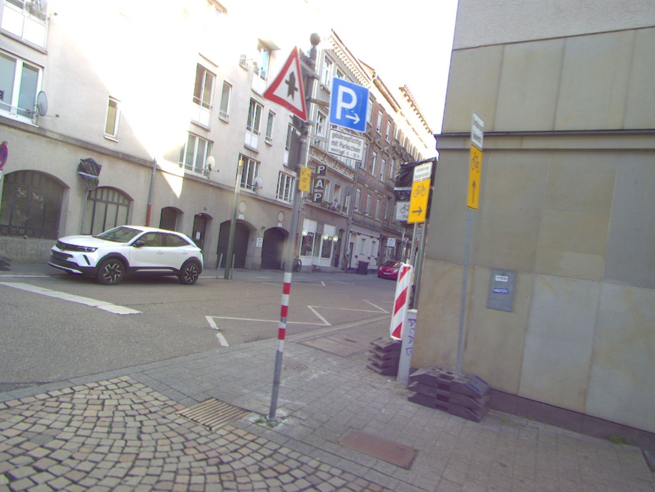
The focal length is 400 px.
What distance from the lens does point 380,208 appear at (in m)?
36.8

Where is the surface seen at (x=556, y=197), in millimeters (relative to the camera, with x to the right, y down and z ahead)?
(2419, -499, 4231)

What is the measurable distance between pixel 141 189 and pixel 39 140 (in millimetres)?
3482

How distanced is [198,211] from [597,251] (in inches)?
609

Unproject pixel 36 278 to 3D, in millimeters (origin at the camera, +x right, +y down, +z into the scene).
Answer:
(-6931, 749, 9767)

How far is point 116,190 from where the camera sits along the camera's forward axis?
45.5 ft

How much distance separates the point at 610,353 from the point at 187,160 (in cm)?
1603

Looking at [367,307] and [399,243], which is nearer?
[367,307]

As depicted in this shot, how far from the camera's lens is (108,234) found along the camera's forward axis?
37.5 feet

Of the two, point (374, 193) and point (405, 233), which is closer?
point (374, 193)

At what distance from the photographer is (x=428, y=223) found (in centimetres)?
586

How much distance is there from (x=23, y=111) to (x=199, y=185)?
21.4ft

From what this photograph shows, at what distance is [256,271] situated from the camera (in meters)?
20.4

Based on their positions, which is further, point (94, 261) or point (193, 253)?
point (193, 253)

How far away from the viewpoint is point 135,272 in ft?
36.1

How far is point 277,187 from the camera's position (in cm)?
2199

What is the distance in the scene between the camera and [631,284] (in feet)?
12.6

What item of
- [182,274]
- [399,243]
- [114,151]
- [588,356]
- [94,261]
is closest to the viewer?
[588,356]

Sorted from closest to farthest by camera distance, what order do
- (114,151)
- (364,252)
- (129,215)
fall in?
(114,151), (129,215), (364,252)

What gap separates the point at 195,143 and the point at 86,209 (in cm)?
517

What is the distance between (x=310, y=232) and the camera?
25.9 m

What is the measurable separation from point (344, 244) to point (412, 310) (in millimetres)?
25322

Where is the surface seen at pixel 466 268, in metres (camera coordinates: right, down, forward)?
(1.60, 0.25, 4.62)
